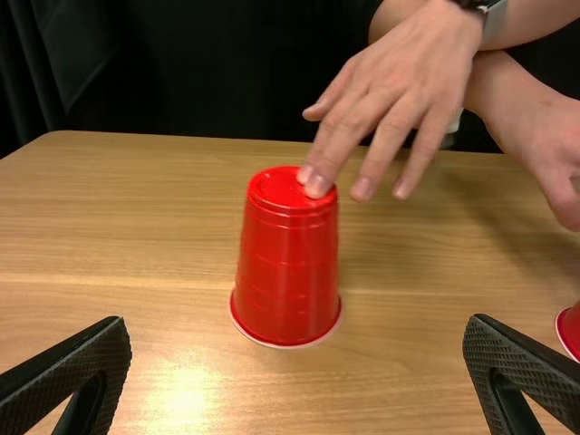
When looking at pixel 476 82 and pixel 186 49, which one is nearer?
pixel 476 82

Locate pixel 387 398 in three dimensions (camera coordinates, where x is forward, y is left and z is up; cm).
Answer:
(23.7, -6.4, -12.3)

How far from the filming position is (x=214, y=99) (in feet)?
2.06

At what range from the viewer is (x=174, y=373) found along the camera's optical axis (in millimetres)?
243

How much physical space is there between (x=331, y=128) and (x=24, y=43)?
0.64 m

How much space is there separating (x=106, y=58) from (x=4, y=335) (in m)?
0.50

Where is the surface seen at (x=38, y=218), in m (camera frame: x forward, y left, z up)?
(0.384, 0.279, -0.003)

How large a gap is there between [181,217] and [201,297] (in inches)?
5.09

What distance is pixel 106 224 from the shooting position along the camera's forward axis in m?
0.38

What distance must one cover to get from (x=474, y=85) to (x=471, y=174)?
26.5 cm

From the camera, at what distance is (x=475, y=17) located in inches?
10.54

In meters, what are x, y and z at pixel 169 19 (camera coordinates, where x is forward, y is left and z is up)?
(0.566, 0.200, 0.317)

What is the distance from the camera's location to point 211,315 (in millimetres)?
288

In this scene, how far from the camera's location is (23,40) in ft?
1.94

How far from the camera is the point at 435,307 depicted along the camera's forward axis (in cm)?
31.0

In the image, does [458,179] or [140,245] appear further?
[458,179]

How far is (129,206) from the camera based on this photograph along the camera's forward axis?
0.42m

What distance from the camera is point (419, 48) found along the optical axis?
253 millimetres

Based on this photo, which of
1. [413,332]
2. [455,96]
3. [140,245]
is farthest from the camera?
[140,245]

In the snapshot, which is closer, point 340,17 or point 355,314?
point 355,314

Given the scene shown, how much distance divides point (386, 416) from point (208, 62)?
1.882 feet

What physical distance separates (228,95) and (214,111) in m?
0.04

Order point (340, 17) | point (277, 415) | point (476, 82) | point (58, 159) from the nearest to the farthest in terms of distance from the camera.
point (277, 415)
point (476, 82)
point (58, 159)
point (340, 17)
